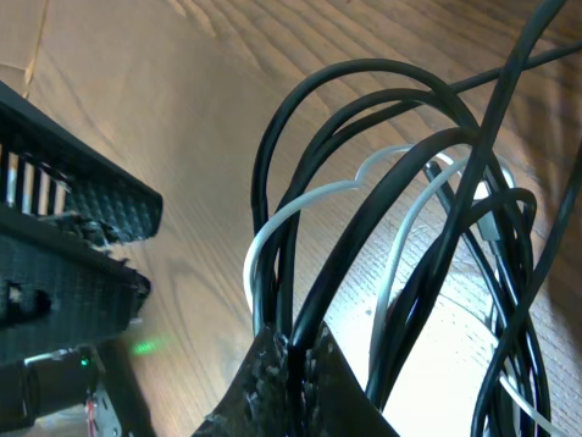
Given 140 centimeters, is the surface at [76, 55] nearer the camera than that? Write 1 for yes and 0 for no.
1
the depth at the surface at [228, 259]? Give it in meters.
Measured from the camera, the surface at [228, 259] is 0.342 meters away.
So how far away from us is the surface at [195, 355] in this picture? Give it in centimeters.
The z-distance from the camera to the surface at [195, 355] is 37.6 centimeters.
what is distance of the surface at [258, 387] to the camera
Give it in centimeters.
The range from the camera to the surface at [258, 387] is 6.4 centimeters.
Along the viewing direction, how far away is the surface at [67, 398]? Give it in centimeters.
Measured from the camera, the surface at [67, 398] is 43.9 centimeters away.
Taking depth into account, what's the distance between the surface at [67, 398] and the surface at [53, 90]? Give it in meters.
From the surface at [67, 398] to the surface at [53, 90] it is 0.489 meters.
